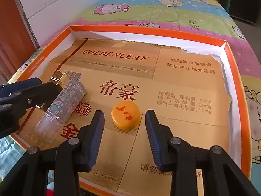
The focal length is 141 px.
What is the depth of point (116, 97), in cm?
16.6
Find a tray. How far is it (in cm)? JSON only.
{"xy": [235, 78], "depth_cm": 14.0}
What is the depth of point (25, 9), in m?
0.234
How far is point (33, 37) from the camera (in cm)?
27.9
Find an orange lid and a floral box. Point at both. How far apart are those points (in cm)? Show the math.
Orange lid: pixel (126, 115), depth ≈ 13.7 cm
Floral box: pixel (65, 102), depth ≈ 14.6 cm
Offset across the image ≈ 6.9 cm
Depth offset = 14.6 - 13.7 = 0.9 cm
Straight-line distance = √(offset across the image² + depth offset²) = √(6.9² + 0.9²) = 7.0 cm
